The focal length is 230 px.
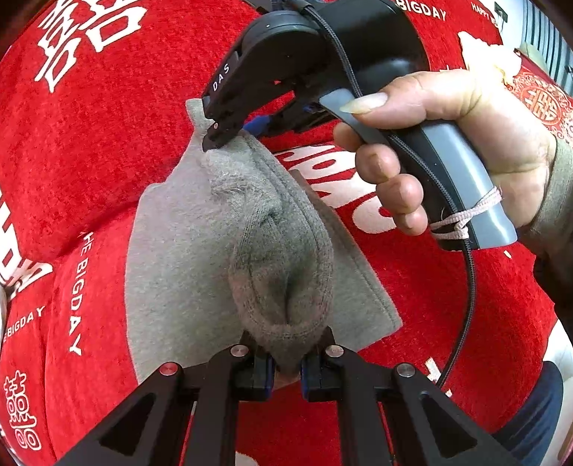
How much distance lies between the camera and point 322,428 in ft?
0.42

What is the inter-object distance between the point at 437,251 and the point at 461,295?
6.0cm

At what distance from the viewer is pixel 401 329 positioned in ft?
0.57

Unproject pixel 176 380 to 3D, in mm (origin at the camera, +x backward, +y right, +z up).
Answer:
(-60, -38, -50)

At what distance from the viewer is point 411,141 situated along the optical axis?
3.39 inches

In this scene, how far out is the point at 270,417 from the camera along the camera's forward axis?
0.450 ft

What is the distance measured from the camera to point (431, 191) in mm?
88

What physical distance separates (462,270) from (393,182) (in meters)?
0.20

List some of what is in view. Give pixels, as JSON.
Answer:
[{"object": "red sofa cover", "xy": [100, 149]}, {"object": "small grey fleece garment", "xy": [182, 261]}]

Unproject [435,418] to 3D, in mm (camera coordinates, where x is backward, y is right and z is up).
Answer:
(-42, 47, -57)

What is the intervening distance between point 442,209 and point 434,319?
145mm

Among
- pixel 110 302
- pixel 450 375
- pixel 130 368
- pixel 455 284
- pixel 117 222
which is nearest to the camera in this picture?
pixel 450 375

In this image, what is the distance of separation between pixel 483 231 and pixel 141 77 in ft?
1.29

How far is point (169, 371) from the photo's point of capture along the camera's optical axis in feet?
0.21

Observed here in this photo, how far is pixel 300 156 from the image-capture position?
38.9cm

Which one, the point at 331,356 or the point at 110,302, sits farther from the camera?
the point at 110,302

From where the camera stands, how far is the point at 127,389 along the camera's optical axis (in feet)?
0.49

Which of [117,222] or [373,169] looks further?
[117,222]
